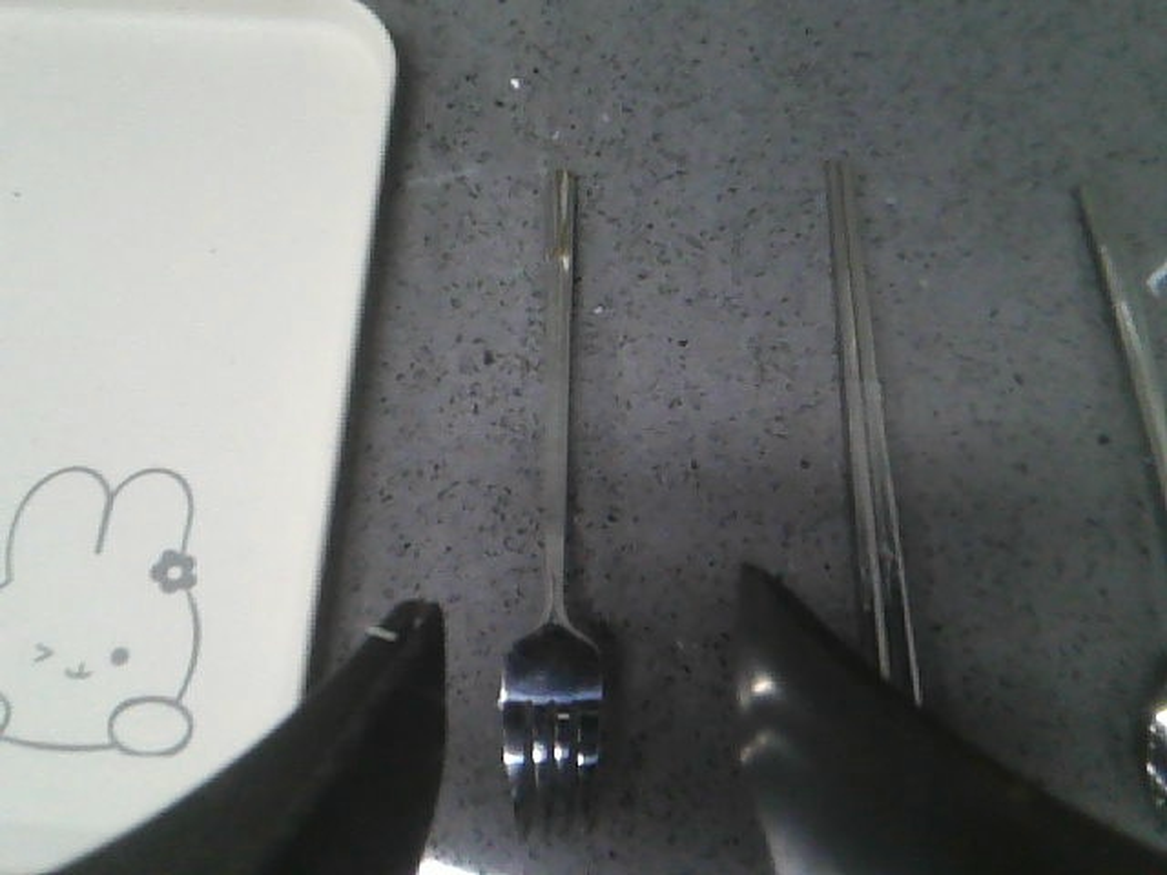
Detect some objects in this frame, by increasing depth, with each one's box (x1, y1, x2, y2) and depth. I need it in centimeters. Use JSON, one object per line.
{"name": "silver metal fork", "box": [500, 170, 604, 833], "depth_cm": 22.0}
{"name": "silver metal spoon", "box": [1079, 171, 1167, 806], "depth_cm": 27.1}
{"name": "white plastic case", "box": [0, 0, 396, 873], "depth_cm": 27.4}

